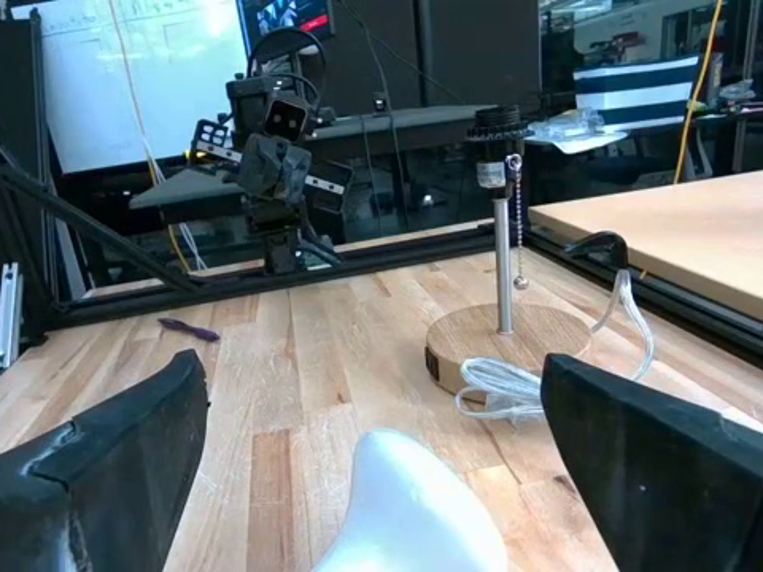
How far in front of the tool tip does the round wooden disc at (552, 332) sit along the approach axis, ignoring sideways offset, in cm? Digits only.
30.8
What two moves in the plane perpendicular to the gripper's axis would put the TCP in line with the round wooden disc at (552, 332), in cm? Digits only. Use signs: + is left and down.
[-18.0, 13.7]
